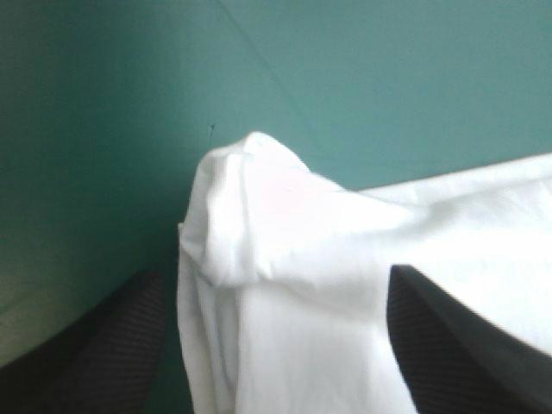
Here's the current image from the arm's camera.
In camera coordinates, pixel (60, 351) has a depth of 78 mm.
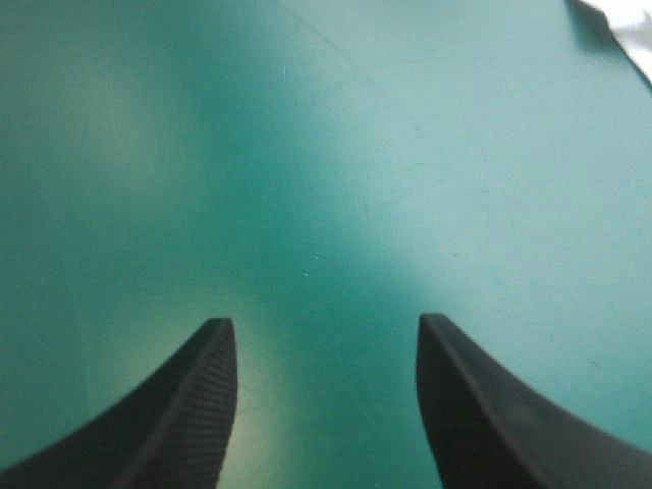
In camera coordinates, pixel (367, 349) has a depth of 323 mm.
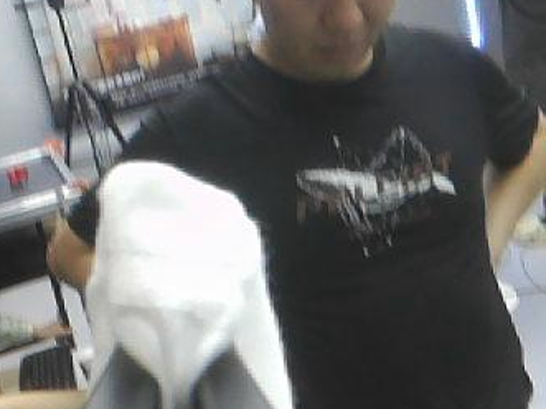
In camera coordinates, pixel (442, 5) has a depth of 4985 mm.
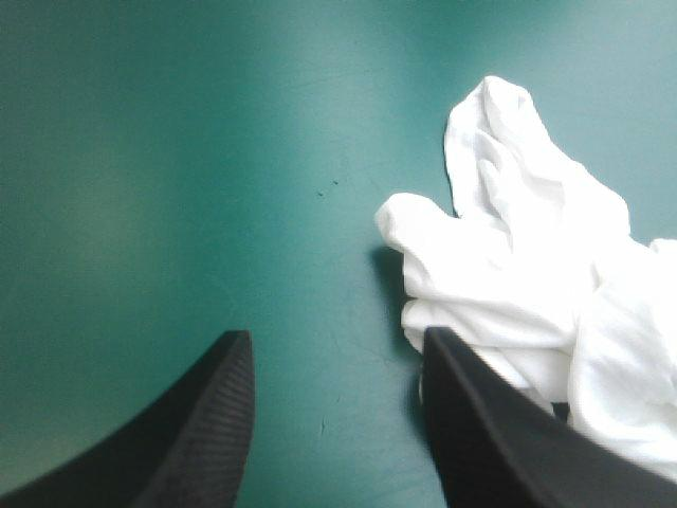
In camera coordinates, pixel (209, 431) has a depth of 84 mm.
